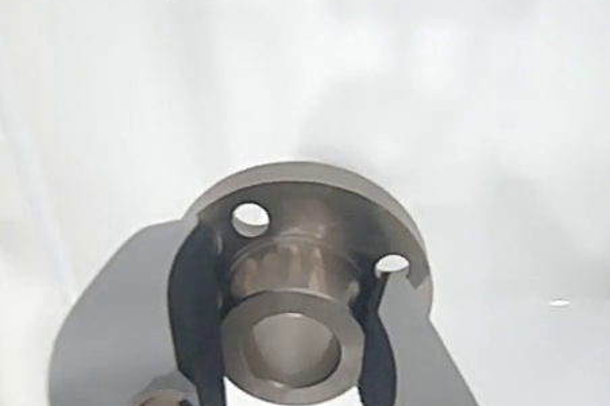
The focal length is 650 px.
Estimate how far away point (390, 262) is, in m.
0.13
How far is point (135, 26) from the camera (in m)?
0.24
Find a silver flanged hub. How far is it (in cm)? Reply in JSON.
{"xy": [305, 236], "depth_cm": 12.5}
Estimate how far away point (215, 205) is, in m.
0.13
